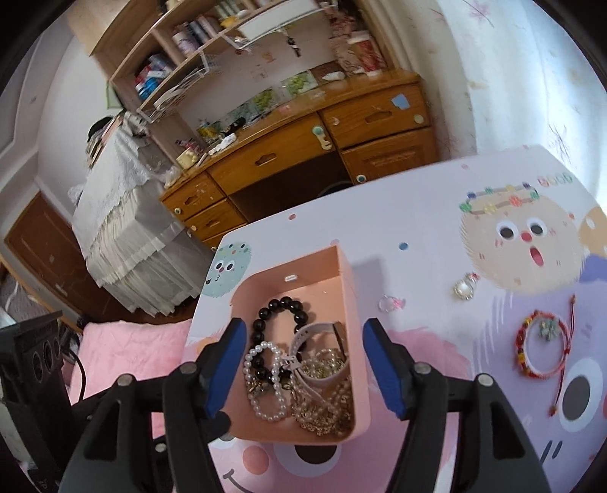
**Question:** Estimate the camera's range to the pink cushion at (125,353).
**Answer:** 641 mm.

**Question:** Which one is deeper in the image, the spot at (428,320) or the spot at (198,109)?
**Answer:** The spot at (198,109).

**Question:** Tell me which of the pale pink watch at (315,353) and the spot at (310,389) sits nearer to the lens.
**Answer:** The spot at (310,389).

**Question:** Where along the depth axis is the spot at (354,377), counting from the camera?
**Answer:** 144 mm.

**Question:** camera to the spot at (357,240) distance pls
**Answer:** 285 mm.

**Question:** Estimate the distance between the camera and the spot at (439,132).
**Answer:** 584 mm.

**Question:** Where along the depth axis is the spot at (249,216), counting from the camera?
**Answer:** 1025 mm.

